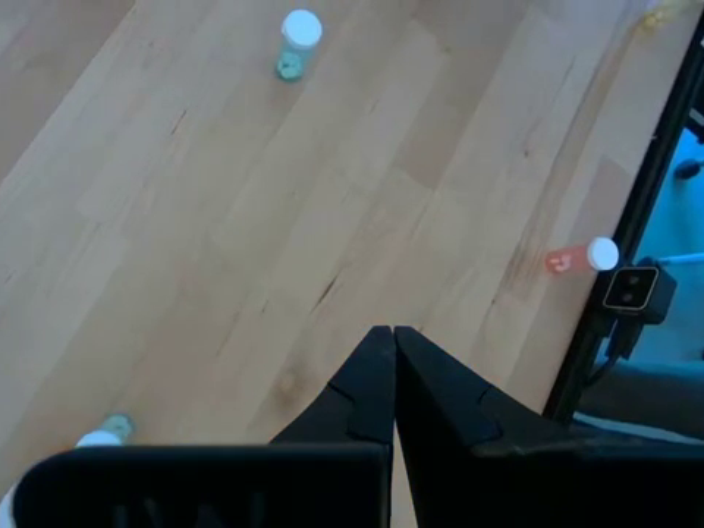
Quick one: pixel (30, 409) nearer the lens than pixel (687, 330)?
yes
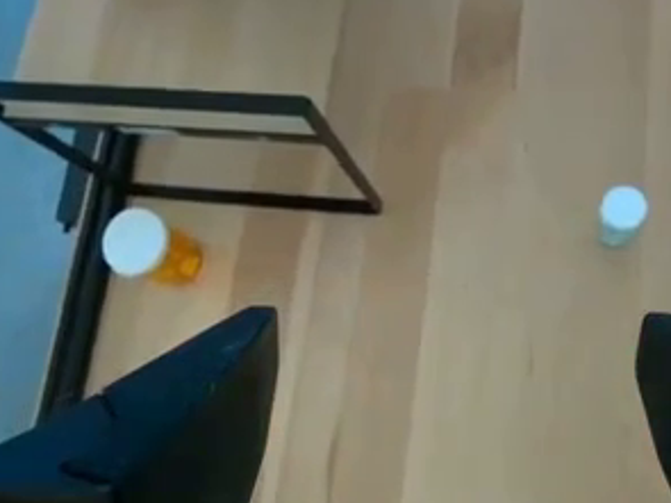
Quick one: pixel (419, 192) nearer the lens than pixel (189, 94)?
no
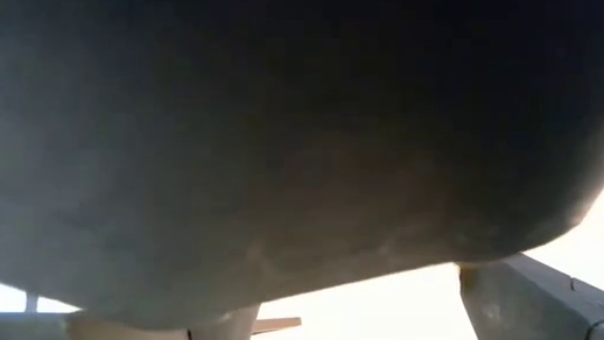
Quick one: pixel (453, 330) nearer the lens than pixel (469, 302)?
no
